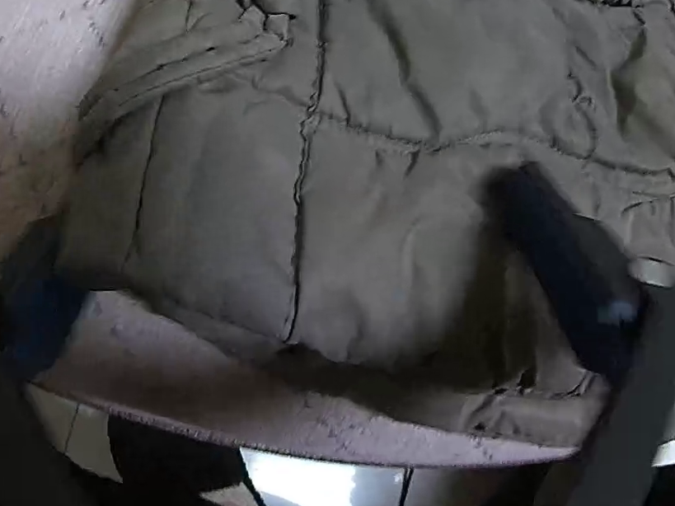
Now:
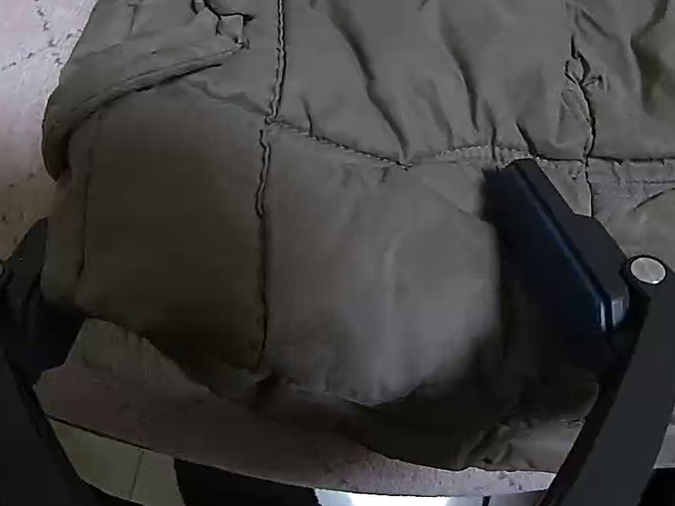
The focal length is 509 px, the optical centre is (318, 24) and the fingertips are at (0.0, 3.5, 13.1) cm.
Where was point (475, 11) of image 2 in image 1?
[487, 26]
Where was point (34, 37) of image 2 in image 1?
out of view
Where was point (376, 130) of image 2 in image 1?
[406, 118]
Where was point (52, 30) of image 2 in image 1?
out of view
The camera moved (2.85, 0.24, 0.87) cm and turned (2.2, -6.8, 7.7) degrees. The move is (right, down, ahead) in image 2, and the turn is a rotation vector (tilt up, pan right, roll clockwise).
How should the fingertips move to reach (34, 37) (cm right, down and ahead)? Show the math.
In image 1: out of view, so can't triangulate
Estimated depth ≈ 13.9 cm
Right of the camera ≈ -8.7 cm
Down from the camera ≈ 0.4 cm
From the fingertips = (right, down, depth) - fingertips = (-8.7, 0.4, 13.9) - (0.0, 3.5, 13.1) = (-8.7, -3.1, 0.8) cm
Between the fingers? no
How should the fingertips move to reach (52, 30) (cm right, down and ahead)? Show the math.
In image 1: out of view, so can't triangulate
Estimated depth ≈ 14.2 cm
Right of the camera ≈ -8.2 cm
Down from the camera ≈ 0.2 cm
From the fingertips = (right, down, depth) - fingertips = (-8.2, 0.2, 14.2) - (0.0, 3.5, 13.1) = (-8.2, -3.3, 1.1) cm
Between the fingers? no
